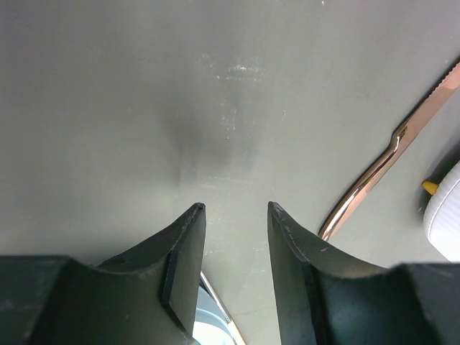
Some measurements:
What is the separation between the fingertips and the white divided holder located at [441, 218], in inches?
Roughly 8 inches.

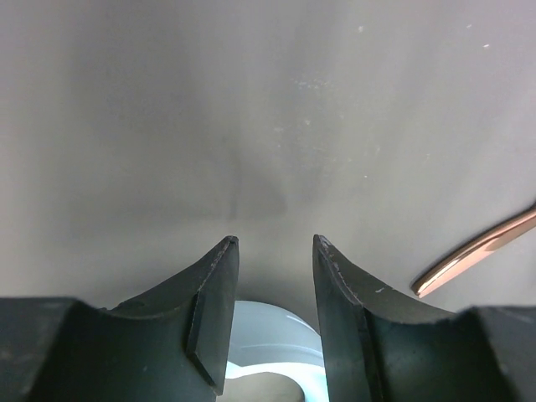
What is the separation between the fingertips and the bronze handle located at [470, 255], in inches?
Roughly 6 inches.

